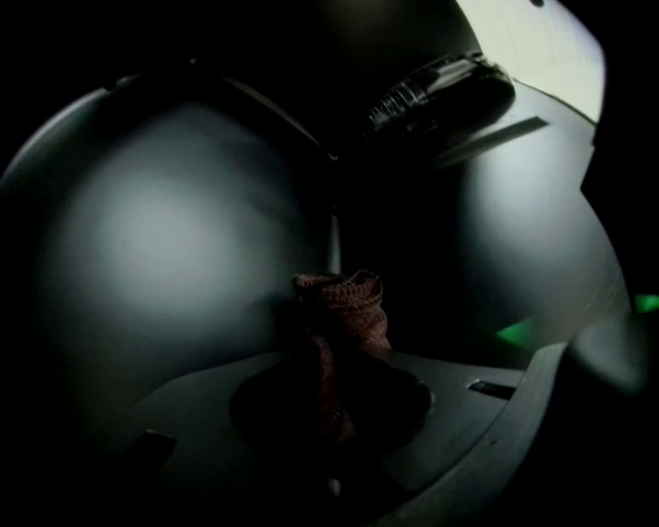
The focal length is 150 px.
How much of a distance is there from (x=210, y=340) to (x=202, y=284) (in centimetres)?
3.6

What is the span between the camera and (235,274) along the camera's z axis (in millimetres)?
102

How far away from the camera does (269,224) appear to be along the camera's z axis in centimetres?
13.0

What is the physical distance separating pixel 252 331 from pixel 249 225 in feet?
0.269

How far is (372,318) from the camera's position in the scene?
0.098 meters

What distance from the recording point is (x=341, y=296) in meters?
0.095

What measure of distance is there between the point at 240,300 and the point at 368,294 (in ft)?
0.290

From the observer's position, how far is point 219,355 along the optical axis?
80 mm

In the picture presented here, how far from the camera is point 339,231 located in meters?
0.187

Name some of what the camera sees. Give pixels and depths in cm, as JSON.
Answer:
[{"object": "cloth", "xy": [345, 309], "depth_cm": 9.5}]

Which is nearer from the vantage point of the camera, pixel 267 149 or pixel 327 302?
pixel 327 302

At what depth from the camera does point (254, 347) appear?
0.320 feet

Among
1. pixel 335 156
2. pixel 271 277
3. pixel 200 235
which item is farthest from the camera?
pixel 335 156

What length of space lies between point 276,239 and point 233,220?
0.039 metres

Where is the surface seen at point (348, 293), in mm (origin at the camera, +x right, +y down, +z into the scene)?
(12, 21, 95)

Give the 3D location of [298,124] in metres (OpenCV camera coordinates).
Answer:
(-0.047, -0.209, 0.189)

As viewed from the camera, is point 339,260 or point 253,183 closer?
point 253,183

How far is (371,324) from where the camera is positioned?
0.099 meters
